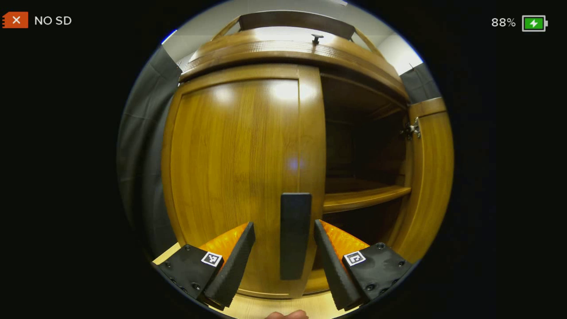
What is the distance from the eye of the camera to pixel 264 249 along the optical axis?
16.3 centimetres

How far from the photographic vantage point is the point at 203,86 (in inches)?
6.29

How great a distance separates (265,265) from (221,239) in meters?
0.12

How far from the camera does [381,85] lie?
19.0 centimetres

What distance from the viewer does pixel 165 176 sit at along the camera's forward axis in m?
0.17

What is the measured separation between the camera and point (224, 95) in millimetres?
163

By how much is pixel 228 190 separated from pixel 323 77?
0.786 ft

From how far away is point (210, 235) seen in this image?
6.61 inches

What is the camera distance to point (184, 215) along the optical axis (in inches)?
6.64

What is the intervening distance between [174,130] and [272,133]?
0.16 meters

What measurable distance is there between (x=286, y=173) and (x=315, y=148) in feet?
0.16

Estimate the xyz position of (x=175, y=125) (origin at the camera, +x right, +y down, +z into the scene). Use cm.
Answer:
(-16.8, -6.5, 16.5)

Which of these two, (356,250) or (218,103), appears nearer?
(356,250)

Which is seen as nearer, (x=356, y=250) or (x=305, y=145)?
(x=356, y=250)

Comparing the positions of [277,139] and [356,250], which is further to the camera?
[277,139]

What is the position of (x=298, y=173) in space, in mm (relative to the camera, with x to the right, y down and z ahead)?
(18, 16, 168)

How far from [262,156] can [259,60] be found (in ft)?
0.53

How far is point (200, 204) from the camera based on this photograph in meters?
0.17

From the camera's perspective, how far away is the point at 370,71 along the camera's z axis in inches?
6.87

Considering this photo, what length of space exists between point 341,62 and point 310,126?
0.482 feet

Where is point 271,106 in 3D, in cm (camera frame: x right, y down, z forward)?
(-1.5, -8.1, 16.7)
